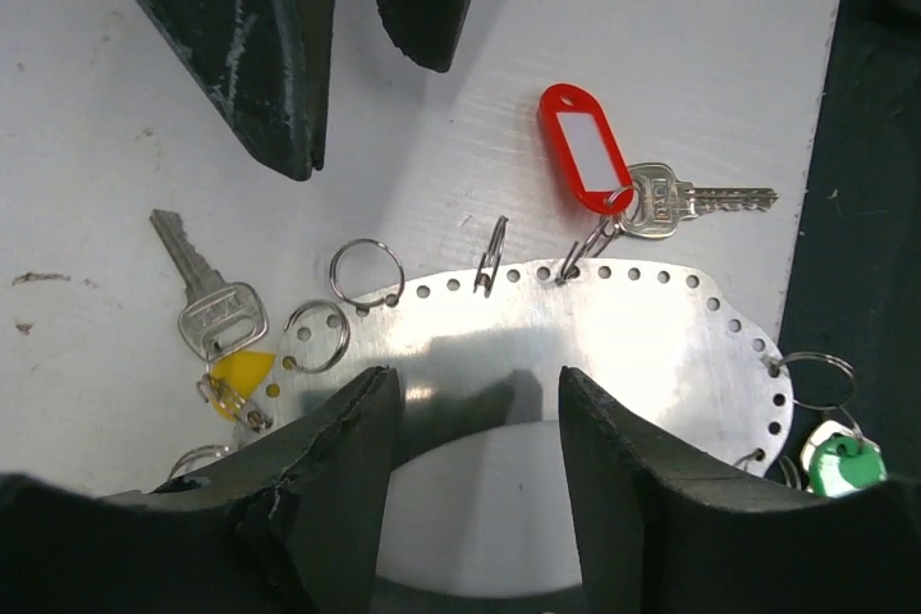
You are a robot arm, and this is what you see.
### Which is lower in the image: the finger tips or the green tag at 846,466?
In the image, the green tag at 846,466 appears lower than the finger tips.

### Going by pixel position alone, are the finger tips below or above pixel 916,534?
The finger tips appear above pixel 916,534 in the image.

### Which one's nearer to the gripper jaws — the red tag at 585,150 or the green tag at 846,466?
The red tag is the closer one.

